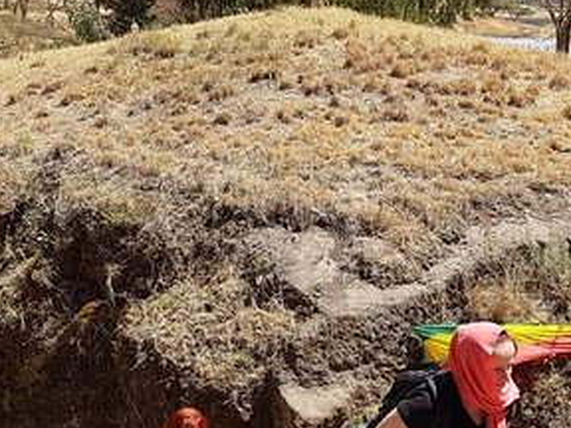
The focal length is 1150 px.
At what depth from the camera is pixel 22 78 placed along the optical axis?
52.8ft

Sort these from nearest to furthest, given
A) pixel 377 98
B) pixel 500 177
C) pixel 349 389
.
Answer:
1. pixel 349 389
2. pixel 500 177
3. pixel 377 98

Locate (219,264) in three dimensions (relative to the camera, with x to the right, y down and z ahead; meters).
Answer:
(-0.59, 0.45, 10.33)

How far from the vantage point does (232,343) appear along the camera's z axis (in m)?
9.50

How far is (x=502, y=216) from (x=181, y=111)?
170 inches

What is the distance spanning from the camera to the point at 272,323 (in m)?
9.53

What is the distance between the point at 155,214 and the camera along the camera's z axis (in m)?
11.1

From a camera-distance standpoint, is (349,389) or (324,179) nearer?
(349,389)

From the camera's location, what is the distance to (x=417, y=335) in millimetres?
9498

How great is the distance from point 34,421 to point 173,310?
1926mm

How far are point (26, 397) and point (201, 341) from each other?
2.30 metres

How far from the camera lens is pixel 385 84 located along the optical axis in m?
13.5

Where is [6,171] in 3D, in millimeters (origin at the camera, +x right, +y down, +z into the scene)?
(-2983, -445, 12719)

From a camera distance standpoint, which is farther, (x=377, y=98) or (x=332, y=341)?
(x=377, y=98)

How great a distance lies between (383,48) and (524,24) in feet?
192

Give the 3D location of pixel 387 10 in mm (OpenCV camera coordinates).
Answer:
(2266, -4462, 25771)

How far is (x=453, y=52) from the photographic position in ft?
48.3

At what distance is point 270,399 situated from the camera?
9128 mm

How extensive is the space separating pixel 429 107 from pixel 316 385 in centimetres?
485

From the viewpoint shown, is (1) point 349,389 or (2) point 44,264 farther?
(2) point 44,264

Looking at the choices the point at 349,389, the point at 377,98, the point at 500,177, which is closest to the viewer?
the point at 349,389

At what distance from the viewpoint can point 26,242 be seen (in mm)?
11822

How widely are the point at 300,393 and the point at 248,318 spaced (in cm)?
95
